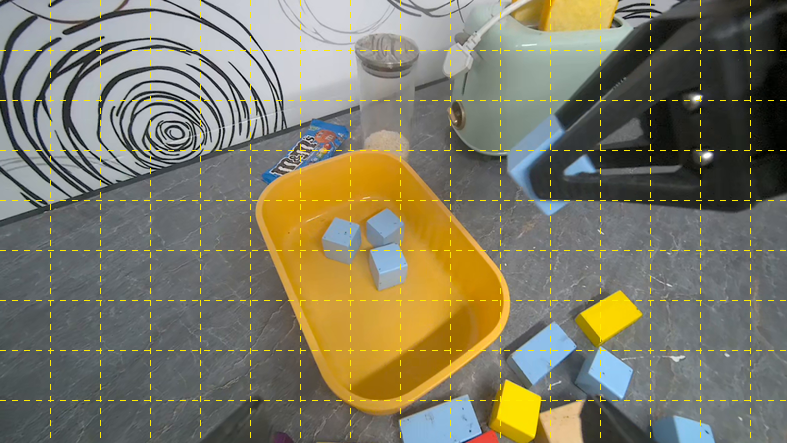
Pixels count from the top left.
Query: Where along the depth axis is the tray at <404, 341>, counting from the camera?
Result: Measured from the camera, the tray at <404, 341> is 12.3 in away.
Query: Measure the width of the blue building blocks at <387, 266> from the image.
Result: Measured across, the blue building blocks at <387, 266> comes to 1.4 in.
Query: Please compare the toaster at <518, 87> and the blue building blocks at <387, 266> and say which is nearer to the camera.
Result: Looking at the toaster at <518, 87> and the blue building blocks at <387, 266>, the camera sits closer to the blue building blocks.
